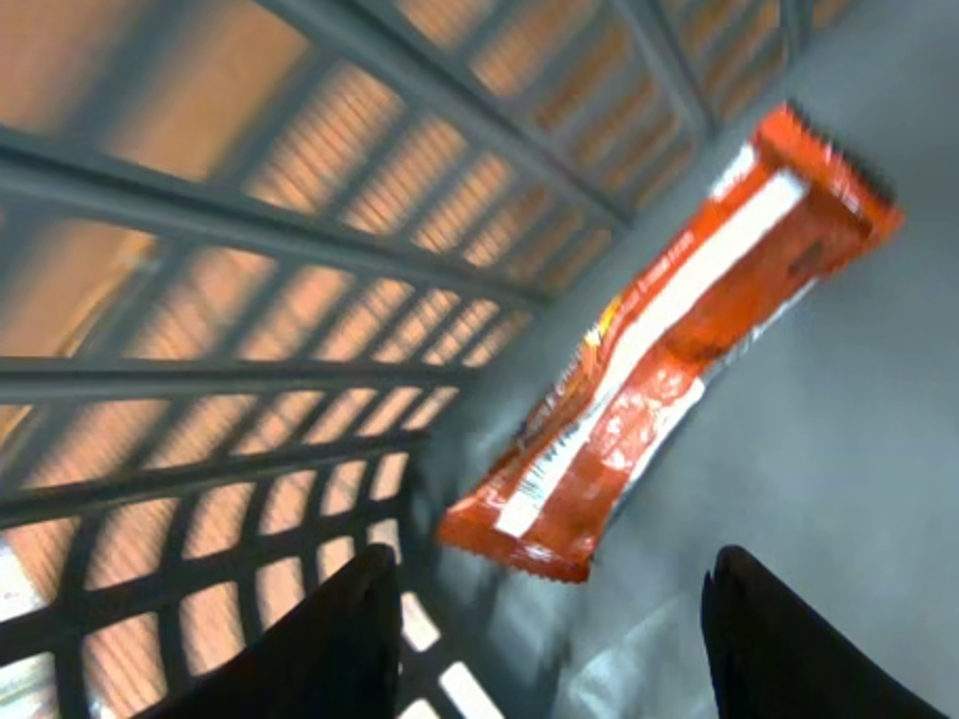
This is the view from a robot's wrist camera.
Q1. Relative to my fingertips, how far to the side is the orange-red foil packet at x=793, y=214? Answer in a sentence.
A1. Compared with the fingertips, the orange-red foil packet sits off to the side by 7.2 cm right.

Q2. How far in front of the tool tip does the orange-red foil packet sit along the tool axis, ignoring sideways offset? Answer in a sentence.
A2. Counting only the direction the gripper points, the orange-red foil packet is ahead of the jaw tips by 12.8 cm.

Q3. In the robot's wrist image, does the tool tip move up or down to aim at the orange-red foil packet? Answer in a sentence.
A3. Per the wrist feed, pointing the jaws at the orange-red foil packet needs a move up.

